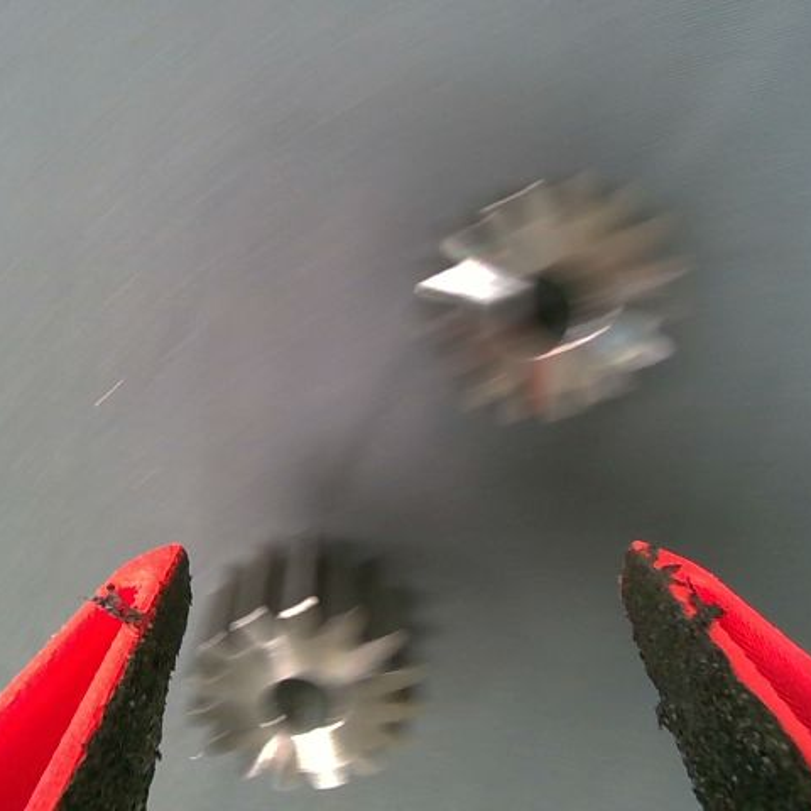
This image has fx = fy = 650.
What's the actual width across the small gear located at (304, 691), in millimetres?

About 53 mm across.

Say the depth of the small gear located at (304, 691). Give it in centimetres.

Somewhere near 14.4 cm.

